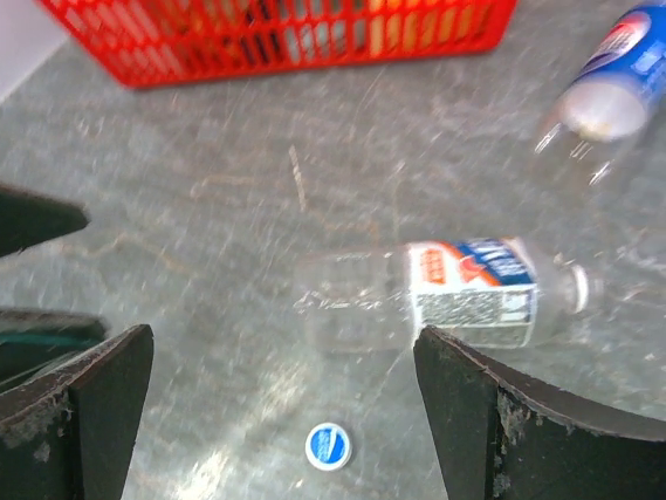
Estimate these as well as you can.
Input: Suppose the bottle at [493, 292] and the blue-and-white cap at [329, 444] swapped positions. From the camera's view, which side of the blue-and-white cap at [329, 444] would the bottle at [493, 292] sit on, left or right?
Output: Left.
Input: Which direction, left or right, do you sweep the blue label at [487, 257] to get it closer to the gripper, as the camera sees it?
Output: Left.
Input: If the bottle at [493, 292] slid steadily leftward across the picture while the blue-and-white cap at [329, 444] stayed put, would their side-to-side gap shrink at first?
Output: Yes.
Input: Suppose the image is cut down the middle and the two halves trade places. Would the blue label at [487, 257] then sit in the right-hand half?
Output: No.
